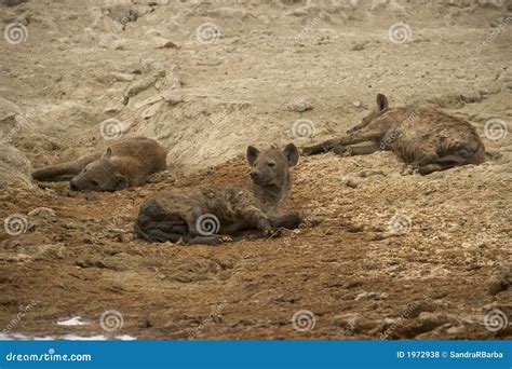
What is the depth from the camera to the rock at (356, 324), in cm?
702.0
